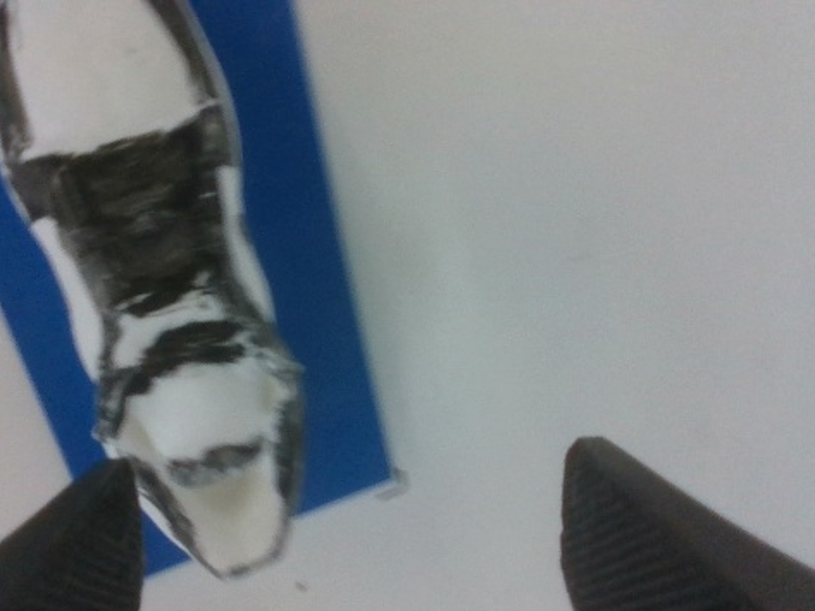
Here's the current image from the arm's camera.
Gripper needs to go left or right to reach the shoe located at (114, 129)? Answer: left
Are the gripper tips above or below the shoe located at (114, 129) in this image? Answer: below
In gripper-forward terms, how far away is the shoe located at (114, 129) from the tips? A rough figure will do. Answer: 6 cm
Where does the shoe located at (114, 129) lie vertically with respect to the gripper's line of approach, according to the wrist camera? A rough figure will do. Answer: 5 cm up
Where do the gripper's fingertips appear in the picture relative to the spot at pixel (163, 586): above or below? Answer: above
